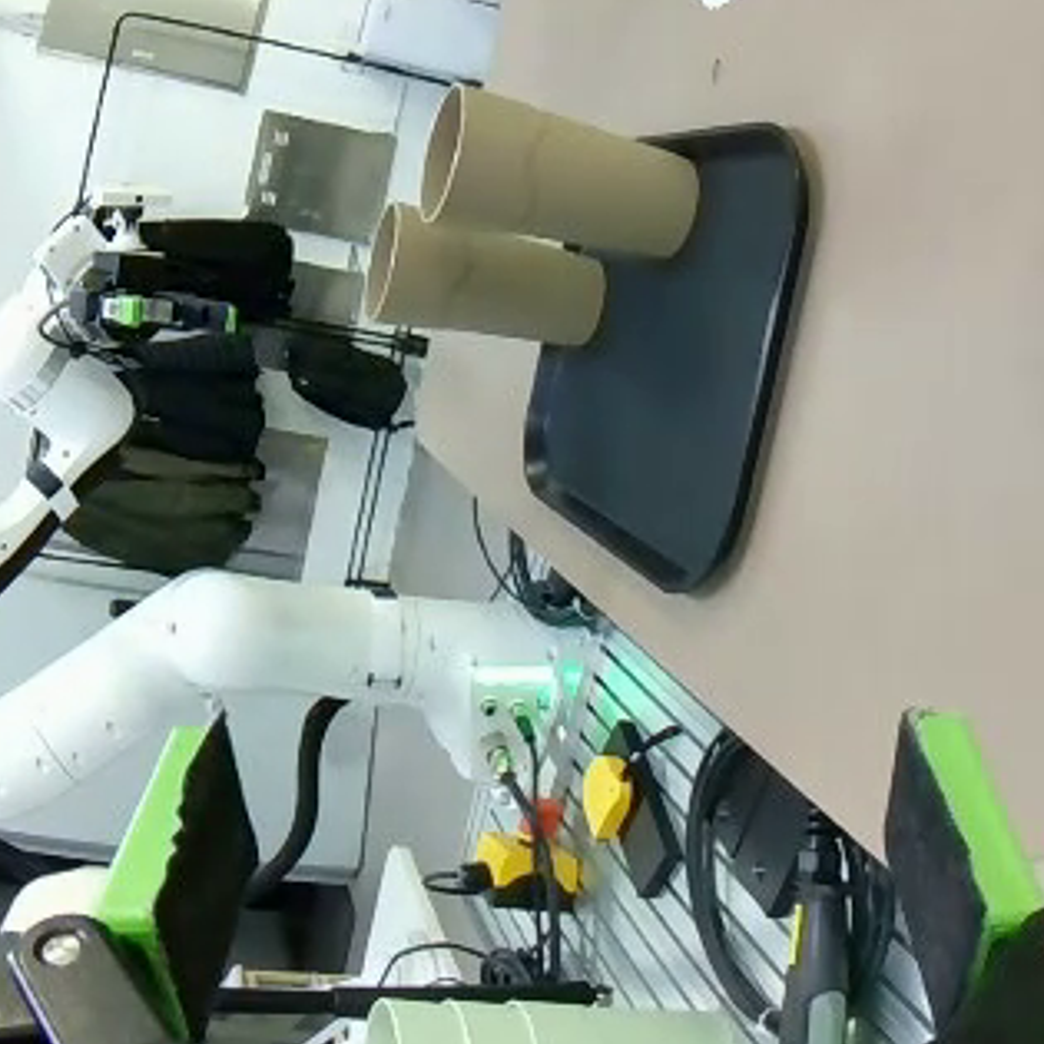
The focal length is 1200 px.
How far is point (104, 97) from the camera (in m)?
4.12
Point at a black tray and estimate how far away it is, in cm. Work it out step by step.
Location: (644, 429)
Endpoints: (613, 553), (719, 132)
Apparent span = √((719 - 613)² + (553 - 132)²) = 434 px
True span ≈ 26.5 cm
Depth = focal length × true span / apparent span = 1200 × 26.5 / 434 = 73.3 cm
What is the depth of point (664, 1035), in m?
0.76
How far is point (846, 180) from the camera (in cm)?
57.2
